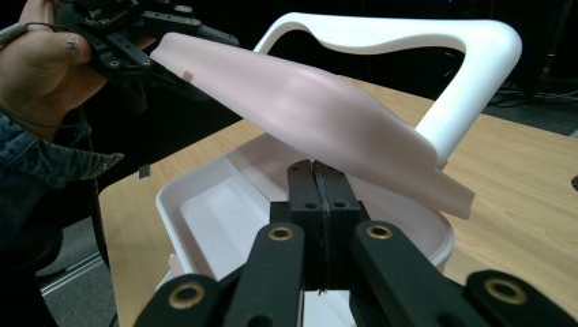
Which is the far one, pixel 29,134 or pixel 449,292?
pixel 29,134

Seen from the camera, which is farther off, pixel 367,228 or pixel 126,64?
pixel 126,64

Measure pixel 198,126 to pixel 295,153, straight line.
roughly 986 millimetres

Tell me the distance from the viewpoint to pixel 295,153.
roughly 325 millimetres

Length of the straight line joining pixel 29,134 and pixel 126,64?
roughly 134 millimetres

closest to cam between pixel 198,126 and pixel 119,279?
pixel 119,279

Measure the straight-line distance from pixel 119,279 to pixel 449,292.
roughly 424 millimetres

